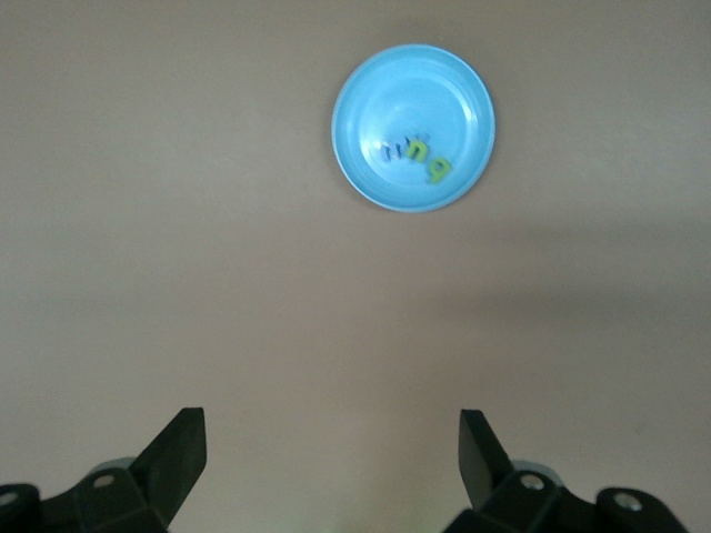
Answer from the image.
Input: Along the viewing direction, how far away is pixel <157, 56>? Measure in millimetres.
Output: About 565 millimeters.
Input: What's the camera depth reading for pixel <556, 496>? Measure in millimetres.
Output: About 99 millimeters.
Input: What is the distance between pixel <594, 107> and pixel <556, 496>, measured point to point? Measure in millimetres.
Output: About 560 millimeters.
